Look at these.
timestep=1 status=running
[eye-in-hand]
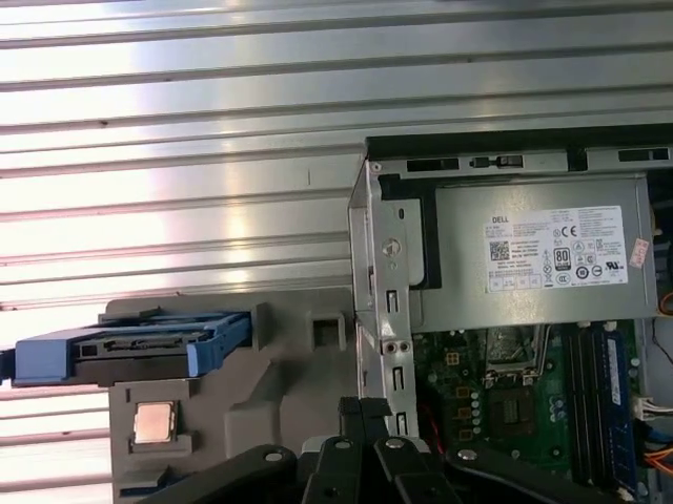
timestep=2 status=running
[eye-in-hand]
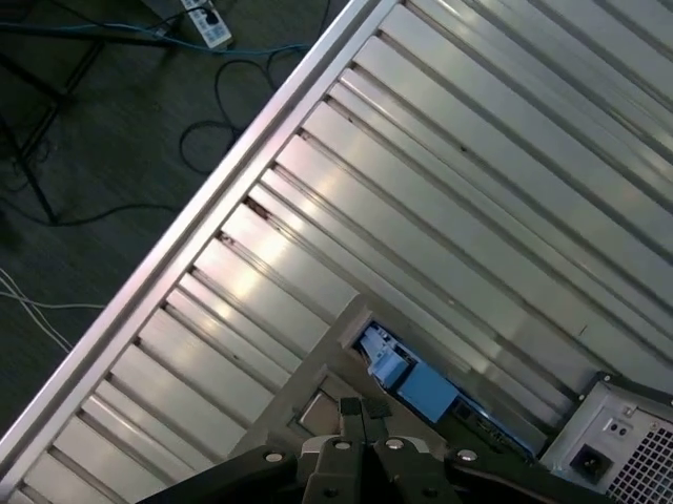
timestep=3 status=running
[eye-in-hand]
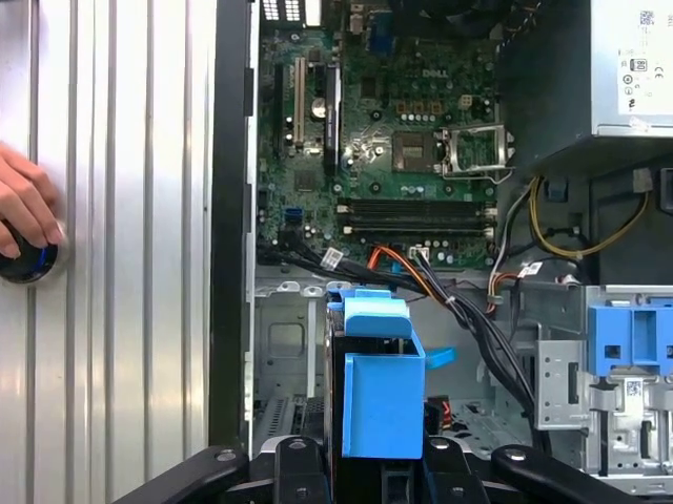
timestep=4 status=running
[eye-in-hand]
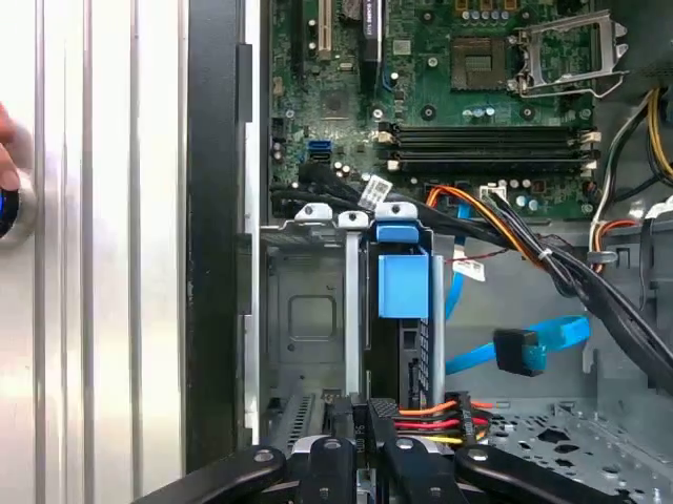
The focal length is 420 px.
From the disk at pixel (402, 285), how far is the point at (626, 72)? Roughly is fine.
0.24 m

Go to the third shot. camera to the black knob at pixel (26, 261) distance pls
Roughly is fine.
0.39 m

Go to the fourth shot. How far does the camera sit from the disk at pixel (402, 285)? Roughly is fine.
0.17 m

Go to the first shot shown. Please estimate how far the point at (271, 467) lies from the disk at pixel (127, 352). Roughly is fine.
0.15 m

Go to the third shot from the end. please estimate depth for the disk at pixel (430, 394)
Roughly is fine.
0.22 m

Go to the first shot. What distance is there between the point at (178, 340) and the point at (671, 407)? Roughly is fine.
0.37 m

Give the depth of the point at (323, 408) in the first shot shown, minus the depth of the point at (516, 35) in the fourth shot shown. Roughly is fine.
0.05 m

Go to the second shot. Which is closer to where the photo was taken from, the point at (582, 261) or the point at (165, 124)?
the point at (582, 261)

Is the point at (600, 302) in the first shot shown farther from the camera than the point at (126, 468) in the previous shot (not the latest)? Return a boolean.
false

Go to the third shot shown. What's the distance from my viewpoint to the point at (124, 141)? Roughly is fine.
0.43 m

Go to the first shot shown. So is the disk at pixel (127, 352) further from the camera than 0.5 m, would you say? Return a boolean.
false

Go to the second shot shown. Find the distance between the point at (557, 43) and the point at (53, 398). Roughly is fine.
0.57 m

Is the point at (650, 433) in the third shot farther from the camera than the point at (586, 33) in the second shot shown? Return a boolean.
false

